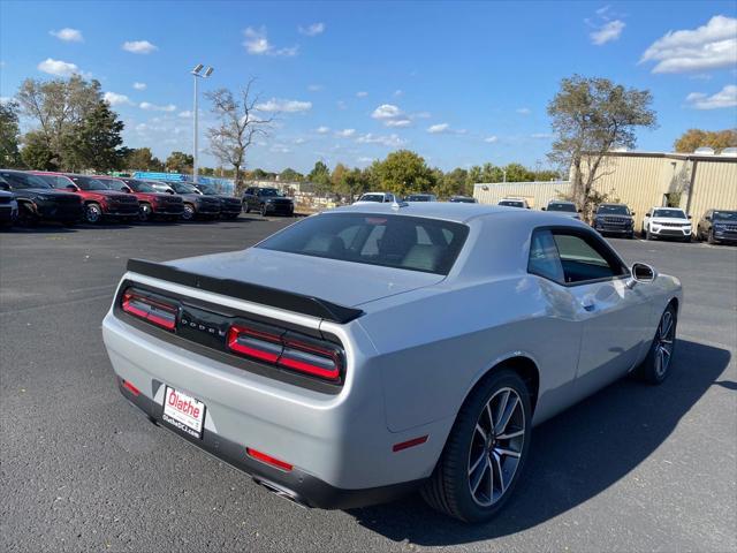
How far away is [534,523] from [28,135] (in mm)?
63316

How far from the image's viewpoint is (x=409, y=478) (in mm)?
2336

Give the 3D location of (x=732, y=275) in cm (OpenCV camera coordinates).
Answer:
(935, -1, 1428)

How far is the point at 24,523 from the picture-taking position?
2.54m

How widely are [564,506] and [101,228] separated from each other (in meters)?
18.5

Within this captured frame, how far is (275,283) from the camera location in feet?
8.60

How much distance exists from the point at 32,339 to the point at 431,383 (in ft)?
15.1

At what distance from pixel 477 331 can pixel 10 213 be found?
16.9 metres

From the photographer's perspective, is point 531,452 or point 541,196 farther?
point 541,196

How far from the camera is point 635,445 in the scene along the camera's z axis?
3.75 meters

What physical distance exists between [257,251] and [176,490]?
1.48 m

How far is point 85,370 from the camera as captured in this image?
4.54m

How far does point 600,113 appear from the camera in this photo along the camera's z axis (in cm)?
3575

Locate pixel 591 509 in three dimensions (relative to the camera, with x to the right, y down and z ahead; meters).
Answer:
(1.18, 1.23, 2.94)

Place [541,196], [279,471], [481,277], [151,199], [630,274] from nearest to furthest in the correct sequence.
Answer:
1. [279,471]
2. [481,277]
3. [630,274]
4. [151,199]
5. [541,196]

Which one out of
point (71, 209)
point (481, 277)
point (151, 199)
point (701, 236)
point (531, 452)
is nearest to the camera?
point (481, 277)

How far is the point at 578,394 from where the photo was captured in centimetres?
364

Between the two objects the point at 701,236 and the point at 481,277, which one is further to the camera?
the point at 701,236

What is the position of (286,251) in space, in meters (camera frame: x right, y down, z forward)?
(-0.53, -0.16, 3.56)

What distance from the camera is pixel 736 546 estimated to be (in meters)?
2.69

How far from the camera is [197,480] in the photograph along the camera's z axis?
2.98 m

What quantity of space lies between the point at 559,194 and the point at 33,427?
42.1m

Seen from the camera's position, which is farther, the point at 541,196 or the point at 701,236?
the point at 541,196
